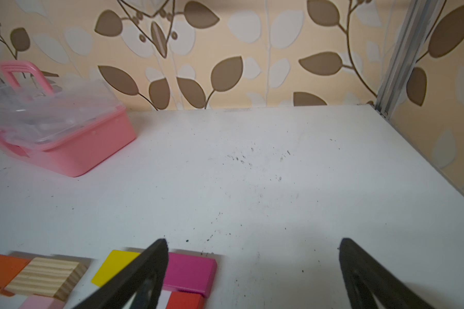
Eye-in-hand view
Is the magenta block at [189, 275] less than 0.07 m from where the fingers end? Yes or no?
No.
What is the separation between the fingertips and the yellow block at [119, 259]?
Around 19.0 cm.
